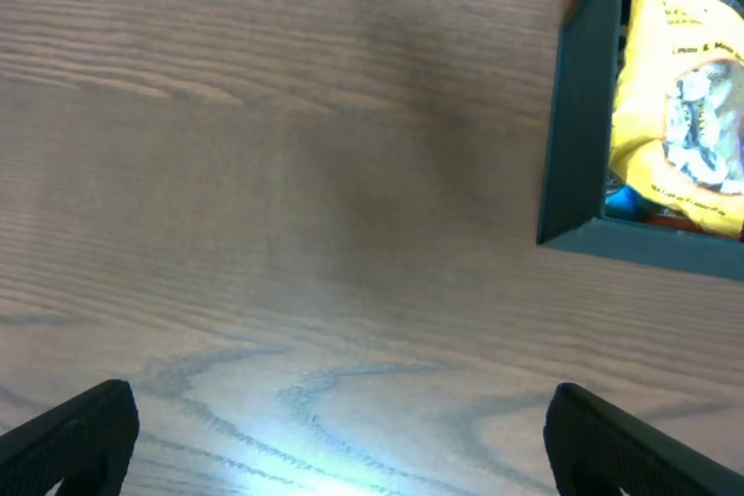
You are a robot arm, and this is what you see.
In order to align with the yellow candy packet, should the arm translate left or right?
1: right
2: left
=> 1
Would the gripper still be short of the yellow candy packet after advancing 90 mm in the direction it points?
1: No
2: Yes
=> 2
